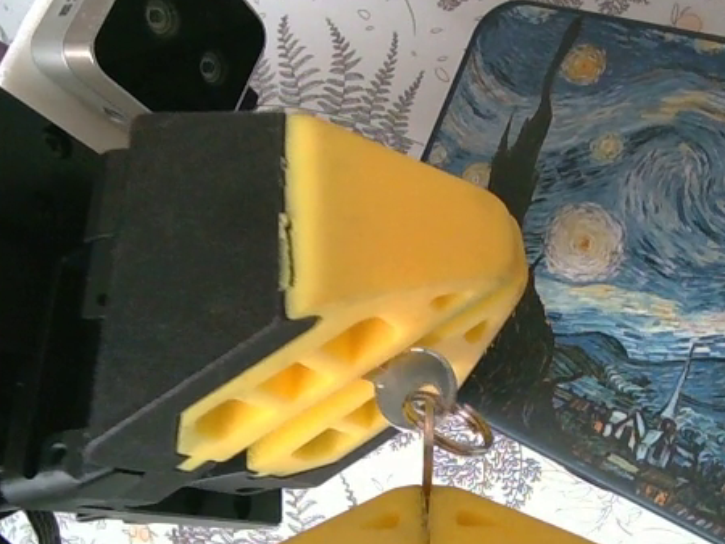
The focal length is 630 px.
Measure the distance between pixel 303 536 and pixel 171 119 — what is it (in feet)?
0.23

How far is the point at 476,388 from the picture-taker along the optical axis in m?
0.19

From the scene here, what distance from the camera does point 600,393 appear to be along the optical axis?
170mm

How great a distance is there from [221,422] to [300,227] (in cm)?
3.4

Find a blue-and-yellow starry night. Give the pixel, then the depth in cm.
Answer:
[719,296], 15.8 cm

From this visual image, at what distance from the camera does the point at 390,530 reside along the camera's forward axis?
0.253ft

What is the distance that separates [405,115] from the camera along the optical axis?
0.990 ft

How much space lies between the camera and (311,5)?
341mm

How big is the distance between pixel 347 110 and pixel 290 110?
0.04m

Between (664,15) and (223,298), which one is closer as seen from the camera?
(223,298)

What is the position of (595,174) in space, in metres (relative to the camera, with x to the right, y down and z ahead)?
(0.068, -0.029, 0.179)

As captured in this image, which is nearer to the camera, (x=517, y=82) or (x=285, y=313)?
(x=285, y=313)

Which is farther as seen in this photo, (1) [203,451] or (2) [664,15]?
(2) [664,15]

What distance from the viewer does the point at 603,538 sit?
0.756 ft

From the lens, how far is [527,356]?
181 mm

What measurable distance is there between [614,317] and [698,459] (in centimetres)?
4.3

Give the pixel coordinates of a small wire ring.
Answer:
(458, 427)

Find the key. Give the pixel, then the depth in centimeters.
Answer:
[416,377], 10.5 centimeters

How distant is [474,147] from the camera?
200 millimetres

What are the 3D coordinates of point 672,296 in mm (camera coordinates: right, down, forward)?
(84, 7, 164)
